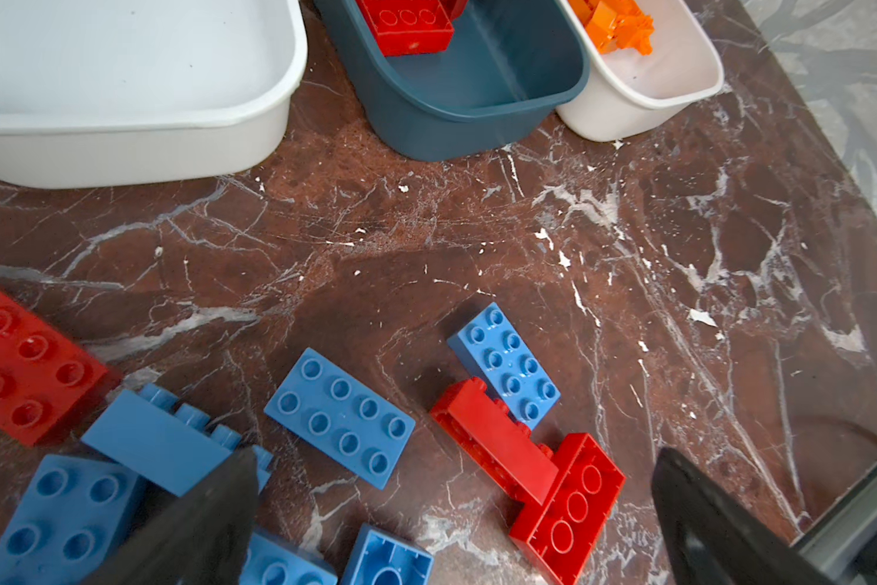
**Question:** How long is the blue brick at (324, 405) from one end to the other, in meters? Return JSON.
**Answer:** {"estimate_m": 0.064}

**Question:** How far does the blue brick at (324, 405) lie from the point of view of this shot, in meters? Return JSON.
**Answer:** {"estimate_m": 0.184}

